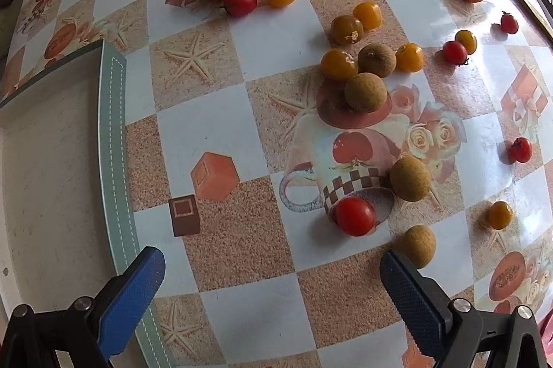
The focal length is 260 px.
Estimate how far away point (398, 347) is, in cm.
14.3
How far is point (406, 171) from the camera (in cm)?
13.5
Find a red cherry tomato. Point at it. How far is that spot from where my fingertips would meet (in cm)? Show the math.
Where the fingertips would meet: pixel (270, 241), depth ≈ 13.1 cm
Red cherry tomato: pixel (356, 214), depth ≈ 13.9 cm
Forward = object depth - fingertip depth = 13.9 - 13.1 = 0.8 cm
Right of the fingertips ≈ 4.8 cm
Down from the fingertips ≈ -1.2 cm
Straight-line distance = sqrt(forward^2 + right^2 + down^2) = sqrt(0.8^2 + 4.8^2 + (-1.2)^2) = 5.0 cm
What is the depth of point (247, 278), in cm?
15.5
